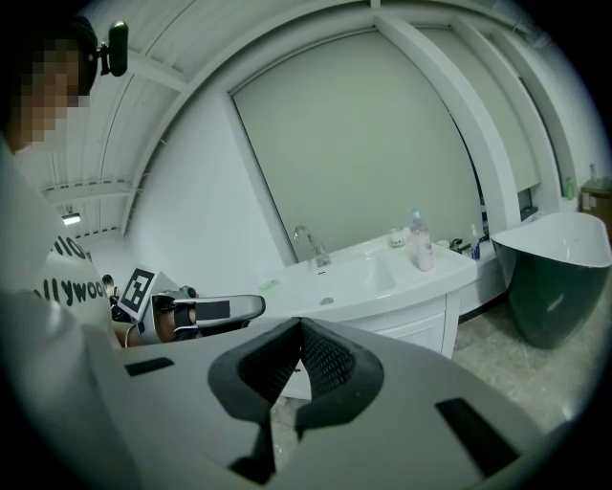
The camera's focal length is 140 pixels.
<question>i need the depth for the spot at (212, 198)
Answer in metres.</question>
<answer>1.002 m</answer>
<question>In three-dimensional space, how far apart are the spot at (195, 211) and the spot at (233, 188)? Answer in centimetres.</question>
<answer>50.9 cm</answer>
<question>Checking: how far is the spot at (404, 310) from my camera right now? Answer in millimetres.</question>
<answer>335 mm</answer>
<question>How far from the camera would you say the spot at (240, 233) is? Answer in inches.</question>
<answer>39.1 in</answer>
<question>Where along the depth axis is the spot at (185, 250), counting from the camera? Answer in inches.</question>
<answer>49.4 in</answer>
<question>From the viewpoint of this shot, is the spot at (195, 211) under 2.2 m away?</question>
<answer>Yes</answer>
